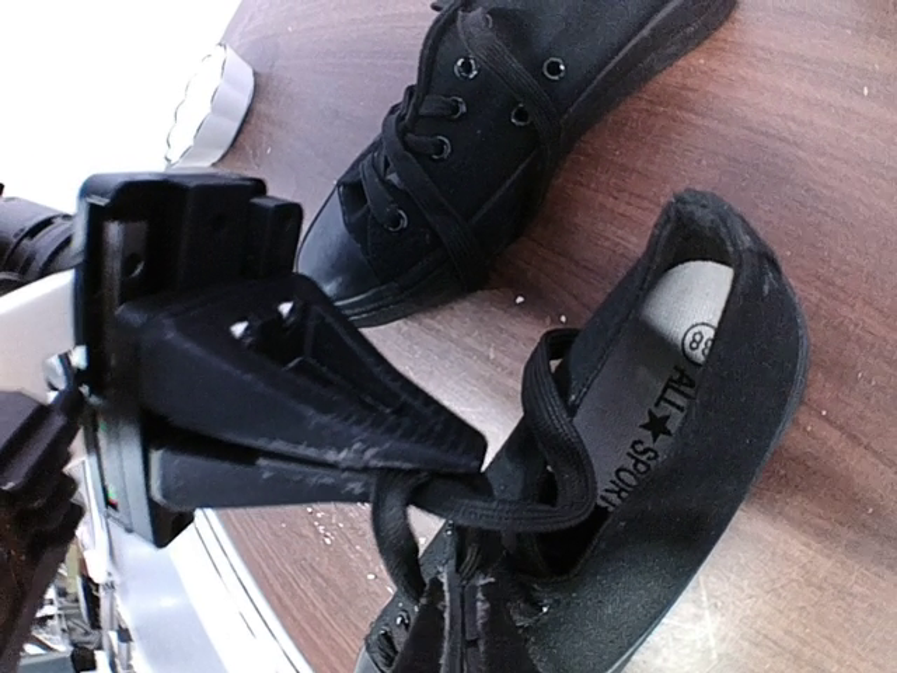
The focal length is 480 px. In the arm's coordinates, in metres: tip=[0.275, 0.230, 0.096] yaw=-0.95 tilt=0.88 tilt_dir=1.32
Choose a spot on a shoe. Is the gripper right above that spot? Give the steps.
Shoe: pixel (519, 76)
Spot straight below the gripper: (530, 559)
Gap right in the image ≈ 0.009 m (measured parallel to the ground, though from here the point appears left of the landing spot)
Gap up in the image ≈ 0.141 m
Image right, in the arm's axes = (cos(yaw), sin(yaw)) = (cos(-0.95), sin(-0.95)) = (0.582, -0.813)
Image up, in the arm's axes = (-sin(yaw), cos(yaw)) = (0.813, 0.582)
Move = gap right × image right + gap up × image up = 0.009 × (0.582, -0.813) + 0.141 × (0.813, 0.582) = (0.120, 0.075) m
Target = tip + move = (0.275, 0.230) + (0.120, 0.075) = (0.395, 0.305) m
Length of the move = √(0.120² + 0.075²) = 0.142 m
Lined up (within 0.02 m)? 0.142 ≥ 0.02, so no
